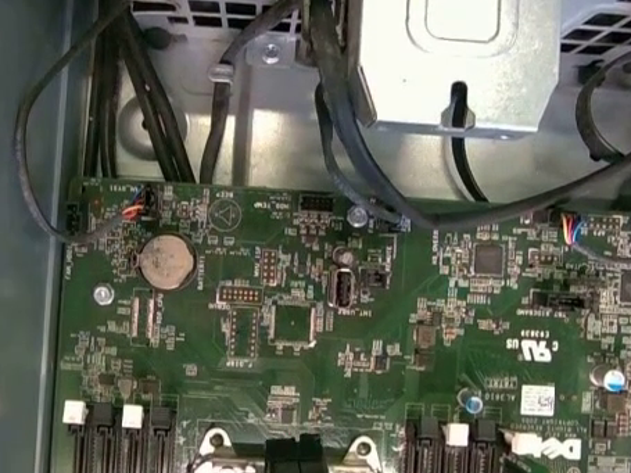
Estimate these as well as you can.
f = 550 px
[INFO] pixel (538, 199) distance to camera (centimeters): 21
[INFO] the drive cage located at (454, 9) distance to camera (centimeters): 13
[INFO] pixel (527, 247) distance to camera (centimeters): 22
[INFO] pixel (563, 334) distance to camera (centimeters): 22
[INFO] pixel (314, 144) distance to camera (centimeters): 23
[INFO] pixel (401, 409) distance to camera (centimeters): 21
